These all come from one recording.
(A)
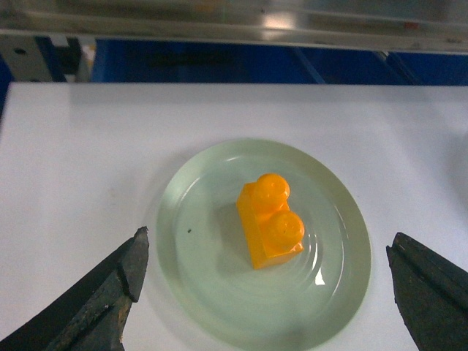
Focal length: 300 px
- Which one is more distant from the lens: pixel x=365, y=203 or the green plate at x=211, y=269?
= pixel x=365, y=203
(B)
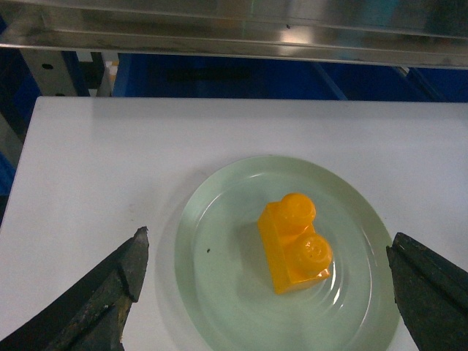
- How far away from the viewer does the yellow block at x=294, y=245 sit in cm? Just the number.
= 20.3
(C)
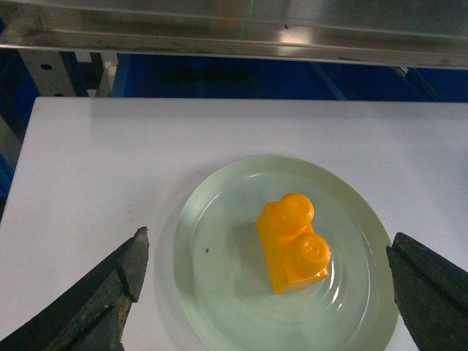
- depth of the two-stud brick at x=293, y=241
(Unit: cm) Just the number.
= 20.3
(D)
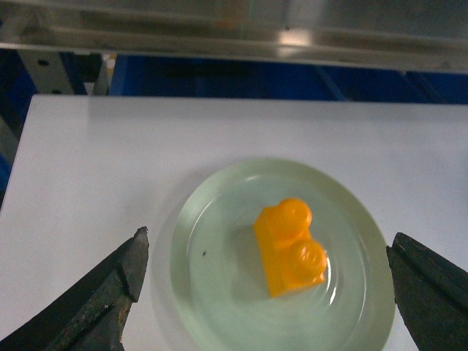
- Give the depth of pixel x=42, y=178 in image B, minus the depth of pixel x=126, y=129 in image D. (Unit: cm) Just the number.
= -4.6
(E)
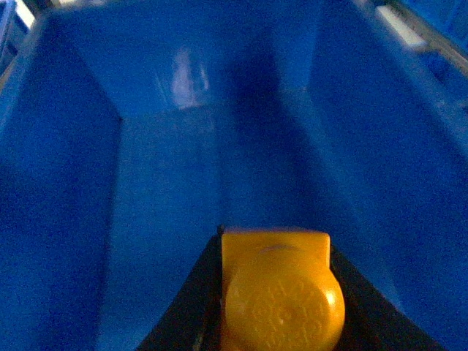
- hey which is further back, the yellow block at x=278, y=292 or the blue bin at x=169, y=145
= blue bin
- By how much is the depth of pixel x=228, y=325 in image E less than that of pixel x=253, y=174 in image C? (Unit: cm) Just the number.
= 21.3
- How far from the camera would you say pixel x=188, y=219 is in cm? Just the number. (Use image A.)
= 24.8
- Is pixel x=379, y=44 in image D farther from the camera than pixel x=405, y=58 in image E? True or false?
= True.
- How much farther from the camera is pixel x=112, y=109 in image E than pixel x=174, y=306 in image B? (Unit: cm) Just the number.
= 22.8
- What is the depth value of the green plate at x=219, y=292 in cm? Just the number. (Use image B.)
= 21.8
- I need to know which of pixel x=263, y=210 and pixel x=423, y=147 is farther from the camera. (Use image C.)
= pixel x=423, y=147
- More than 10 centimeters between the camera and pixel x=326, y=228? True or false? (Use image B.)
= True.
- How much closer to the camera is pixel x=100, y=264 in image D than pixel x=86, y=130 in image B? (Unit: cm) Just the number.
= 20.8
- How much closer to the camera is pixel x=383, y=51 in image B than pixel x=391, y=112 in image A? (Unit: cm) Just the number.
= 9.7
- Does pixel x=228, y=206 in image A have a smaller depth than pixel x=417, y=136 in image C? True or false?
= True.
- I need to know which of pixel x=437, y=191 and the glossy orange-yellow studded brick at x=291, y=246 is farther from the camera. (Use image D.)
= pixel x=437, y=191
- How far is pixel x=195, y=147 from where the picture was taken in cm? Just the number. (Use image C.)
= 29.9
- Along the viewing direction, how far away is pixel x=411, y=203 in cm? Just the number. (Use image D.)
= 31.6
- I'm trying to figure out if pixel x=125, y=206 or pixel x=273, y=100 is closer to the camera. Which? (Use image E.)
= pixel x=125, y=206
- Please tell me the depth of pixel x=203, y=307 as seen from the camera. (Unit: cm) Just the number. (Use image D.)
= 21.5
